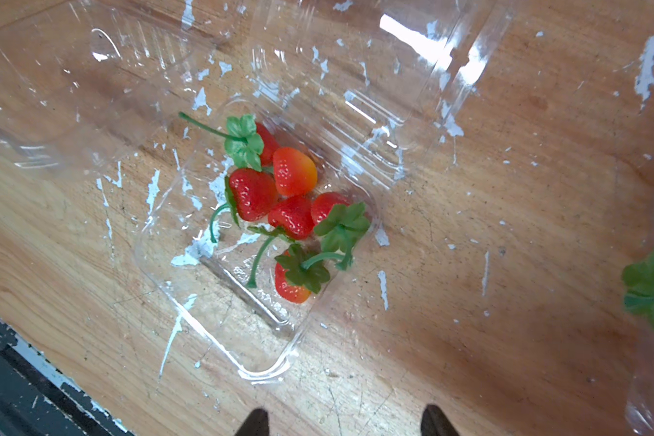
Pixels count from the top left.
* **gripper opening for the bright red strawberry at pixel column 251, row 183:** 0.8 inches
